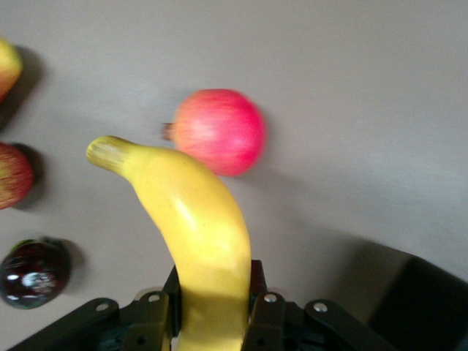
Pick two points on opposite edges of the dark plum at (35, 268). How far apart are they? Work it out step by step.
Physical size ≈ 6.2 cm
Endpoints: (35, 240), (35, 307)
Apparent size = 307 - 240 = 67 px
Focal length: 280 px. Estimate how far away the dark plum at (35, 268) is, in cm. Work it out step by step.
Distance = focal length × physical size / apparent size = 280 × 6.2 / 67 = 25.9 cm
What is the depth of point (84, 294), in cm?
30.7
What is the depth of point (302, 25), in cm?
26.4
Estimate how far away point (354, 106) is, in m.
0.270
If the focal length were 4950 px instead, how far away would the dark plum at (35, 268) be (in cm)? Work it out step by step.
Distance = focal length × physical size / apparent size = 4950 × 6.2 / 67 = 458.1 cm
